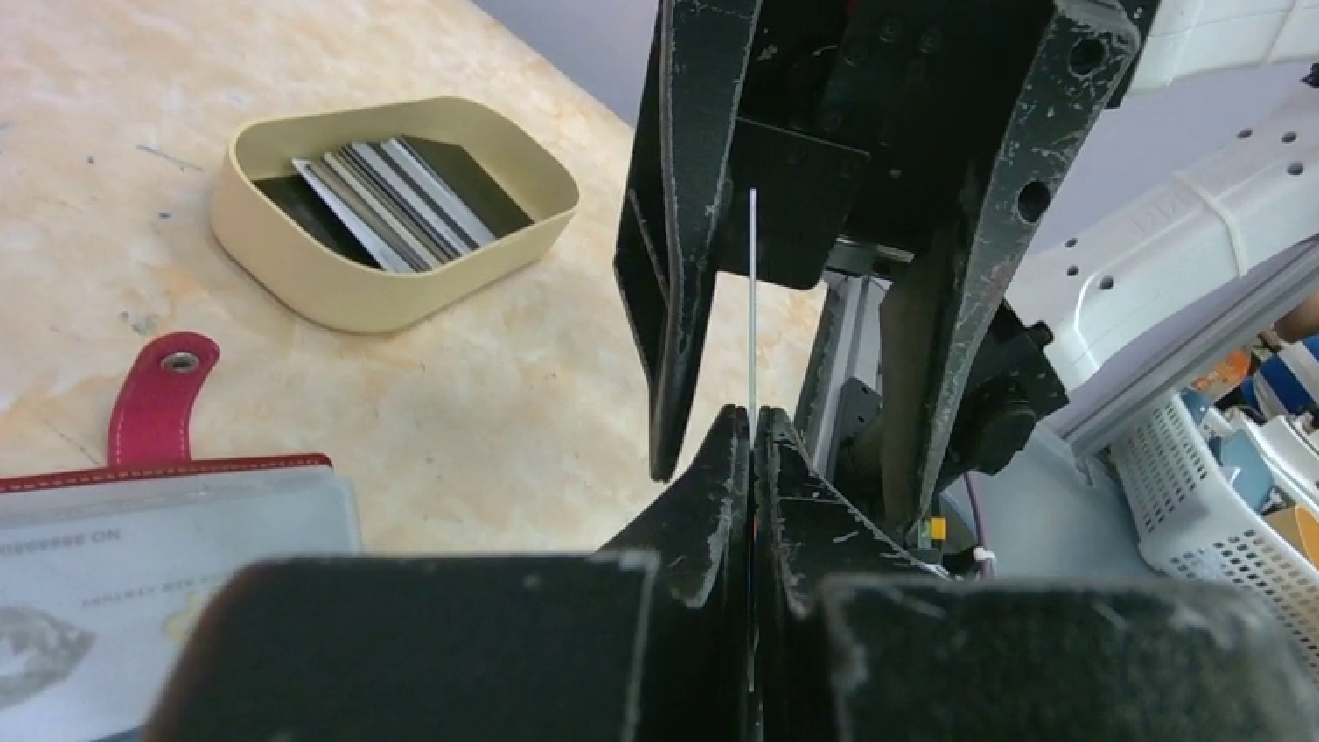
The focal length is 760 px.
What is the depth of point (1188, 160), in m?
0.663
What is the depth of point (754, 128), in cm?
19.1
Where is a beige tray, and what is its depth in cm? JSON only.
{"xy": [361, 300], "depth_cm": 31.4}
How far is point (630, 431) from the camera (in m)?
0.400
